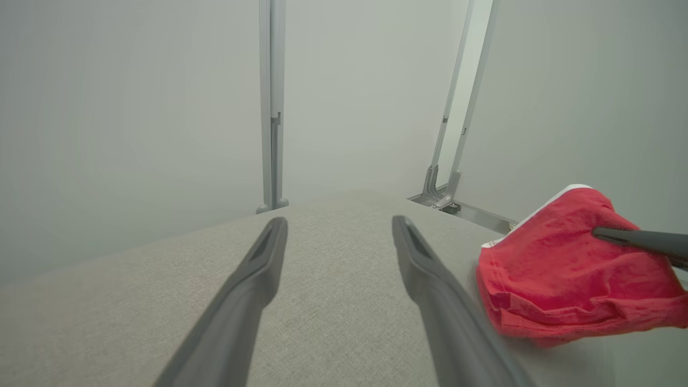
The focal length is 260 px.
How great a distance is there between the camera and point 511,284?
263 millimetres

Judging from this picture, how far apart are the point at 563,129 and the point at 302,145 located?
92.9cm

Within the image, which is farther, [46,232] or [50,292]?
[46,232]

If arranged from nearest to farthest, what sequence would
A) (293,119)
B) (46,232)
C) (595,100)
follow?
(46,232)
(293,119)
(595,100)

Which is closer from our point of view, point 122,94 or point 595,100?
point 122,94

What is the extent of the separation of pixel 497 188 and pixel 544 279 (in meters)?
1.010

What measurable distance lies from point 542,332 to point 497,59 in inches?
45.29

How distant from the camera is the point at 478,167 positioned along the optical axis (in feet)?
3.844

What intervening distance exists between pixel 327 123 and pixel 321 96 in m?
0.085

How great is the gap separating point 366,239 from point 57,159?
0.541 metres

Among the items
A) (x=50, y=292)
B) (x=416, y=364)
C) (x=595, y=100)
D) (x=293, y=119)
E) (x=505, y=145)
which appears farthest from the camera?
(x=505, y=145)

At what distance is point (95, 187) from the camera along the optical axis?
0.481m

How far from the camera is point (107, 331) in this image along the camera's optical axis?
0.669ft

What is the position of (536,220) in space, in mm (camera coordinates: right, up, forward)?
(214, -16, 286)

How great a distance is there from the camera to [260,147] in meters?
0.697

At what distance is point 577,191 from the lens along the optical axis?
10.52 inches

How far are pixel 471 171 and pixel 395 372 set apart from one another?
117.3cm

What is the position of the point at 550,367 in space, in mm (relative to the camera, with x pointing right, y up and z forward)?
(189, -147, 229)

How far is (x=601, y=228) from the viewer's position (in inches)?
9.63

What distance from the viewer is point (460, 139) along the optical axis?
1.195m

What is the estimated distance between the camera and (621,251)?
22.8cm

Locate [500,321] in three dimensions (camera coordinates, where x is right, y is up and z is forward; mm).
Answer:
(147, -108, 243)

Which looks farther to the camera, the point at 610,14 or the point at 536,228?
the point at 610,14
